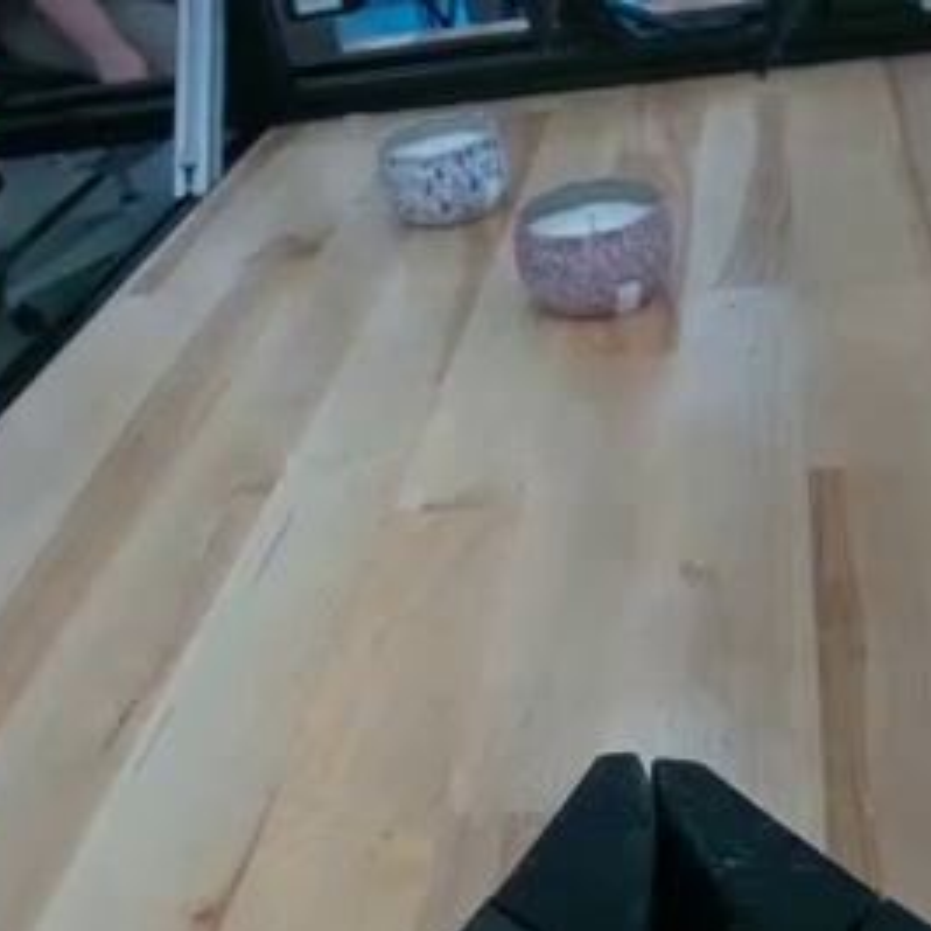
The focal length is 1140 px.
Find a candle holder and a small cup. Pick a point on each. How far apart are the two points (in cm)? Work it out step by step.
Candle holder: pixel (593, 232), depth ≈ 42.5 cm
Small cup: pixel (446, 152), depth ≈ 52.8 cm
Difference across the image ≈ 9.8 cm
Depth difference = 52.8 - 42.5 = 10.3 cm
Total distance = √(difference across the image² + depth difference²) = √(9.8² + 10.3²) = 14.2 cm
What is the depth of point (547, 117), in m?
0.649
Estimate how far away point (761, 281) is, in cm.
45.5
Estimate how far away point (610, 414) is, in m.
0.395
